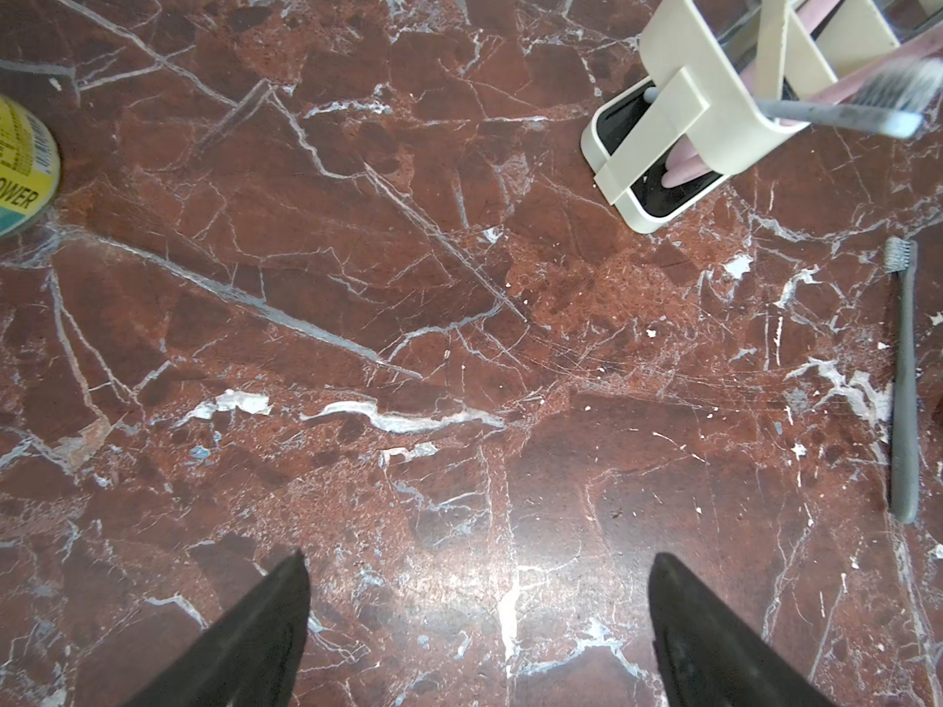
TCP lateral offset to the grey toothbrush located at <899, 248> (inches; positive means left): -11.8
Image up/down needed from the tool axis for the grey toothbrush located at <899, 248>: up
